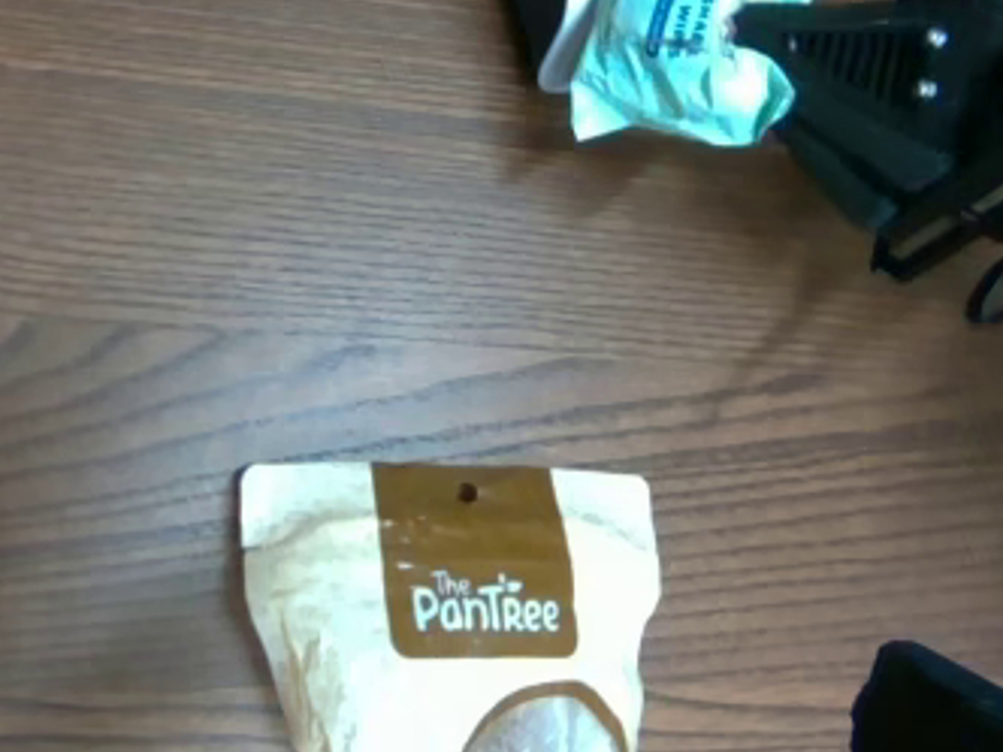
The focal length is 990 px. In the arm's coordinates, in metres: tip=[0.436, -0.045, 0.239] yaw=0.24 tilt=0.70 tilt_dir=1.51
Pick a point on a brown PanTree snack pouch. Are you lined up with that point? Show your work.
Brown PanTree snack pouch: at (451, 581)
Going straight down, the gripper lands at: (202, 584)
Gap right in the picture: about 0.076 m
Gap up in the picture: about 0.002 m
Picture right, in the arm's axes = (cos(yaw), sin(yaw)) = (cos(0.24), sin(0.24)) = (0.971, 0.238)
Picture up, in the arm's axes = (-sin(yaw), cos(yaw)) = (-0.238, 0.971)
Move = gap right * picture right + gap up * picture up = 0.076 * (0.971, 0.238) + 0.002 * (-0.238, 0.971) = (0.073, 0.020) m
Goal = tip + move = (0.436, -0.045) + (0.073, 0.020) = (0.509, -0.025) m
Length of the move = sqrt(0.073^2 + 0.020^2) = 0.076 m
Lined up (within 0.02 m)? 0.076 >= 0.02, so no
